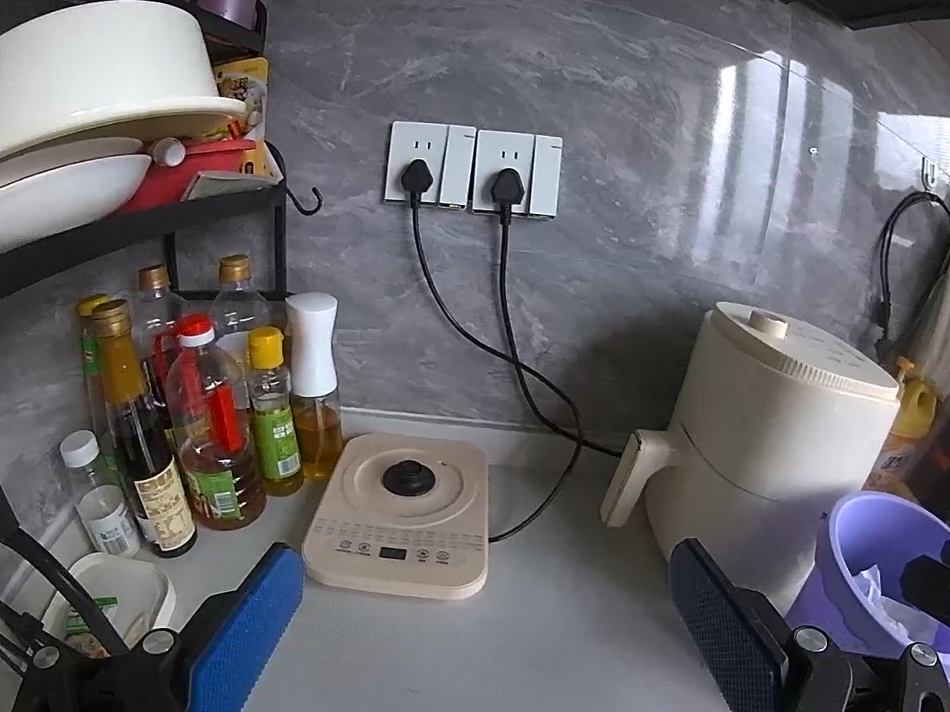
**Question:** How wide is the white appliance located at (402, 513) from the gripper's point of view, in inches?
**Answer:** roughly 6.6 inches

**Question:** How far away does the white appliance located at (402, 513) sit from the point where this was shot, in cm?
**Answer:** Somewhere near 44.5 centimetres.

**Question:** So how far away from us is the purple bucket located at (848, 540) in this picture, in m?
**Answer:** 0.308 metres from the camera.

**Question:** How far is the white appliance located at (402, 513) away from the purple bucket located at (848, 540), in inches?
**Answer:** Just about 17.0 inches.

